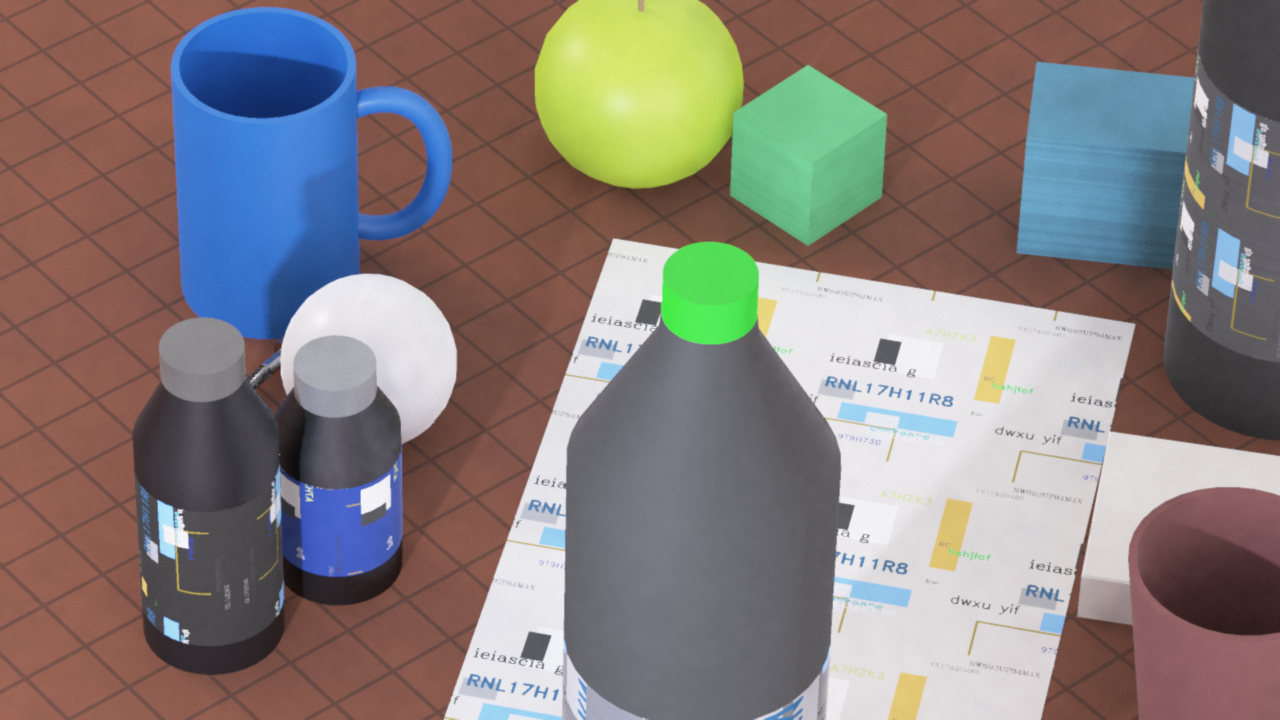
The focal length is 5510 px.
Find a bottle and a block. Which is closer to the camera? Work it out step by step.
Bottle: at (701, 519), depth ≈ 172.3 cm
Block: at (1104, 165), depth ≈ 215.4 cm
Compare the depths: 172.3 < 215.4
Closer to the camera: bottle
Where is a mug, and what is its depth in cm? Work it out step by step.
Location: (279, 164)
Opposite edges: (306, 13), (319, 289)
Size in the image = √((319 - 306)² + (289 - 13)²) = 276 px
Real size ≈ 10.7 cm
Depth = focal length · real size / size in the image = 5510 · 10.7 / 276 = 213.6 cm
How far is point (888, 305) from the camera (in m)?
2.165
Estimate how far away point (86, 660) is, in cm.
201.1
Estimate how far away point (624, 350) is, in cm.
214.2
